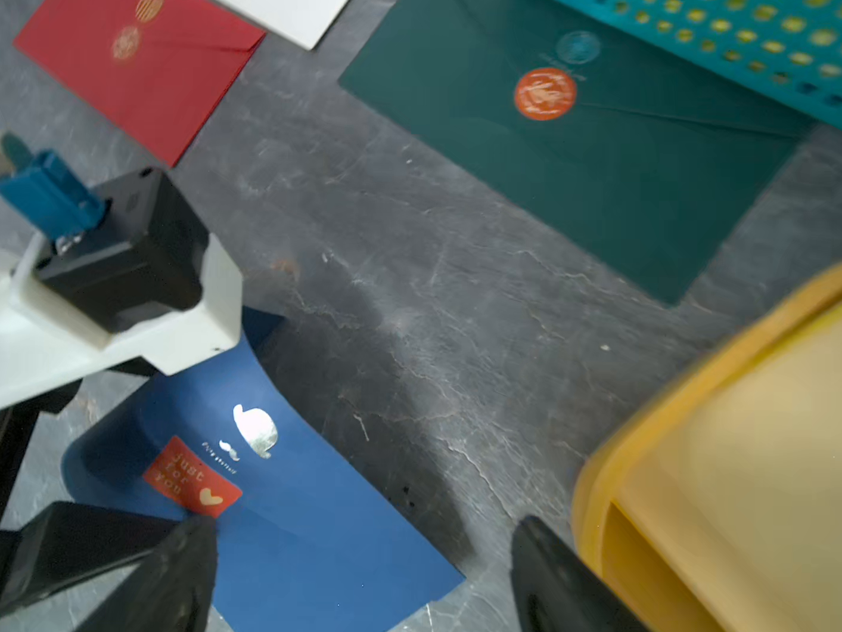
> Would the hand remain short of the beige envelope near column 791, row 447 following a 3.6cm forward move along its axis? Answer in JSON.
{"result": true}
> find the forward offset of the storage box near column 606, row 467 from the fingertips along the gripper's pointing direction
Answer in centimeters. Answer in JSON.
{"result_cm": 3}
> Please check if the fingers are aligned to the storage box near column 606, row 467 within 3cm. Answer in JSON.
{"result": false}
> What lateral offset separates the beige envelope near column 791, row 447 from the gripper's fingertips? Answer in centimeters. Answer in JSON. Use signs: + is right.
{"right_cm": 17}
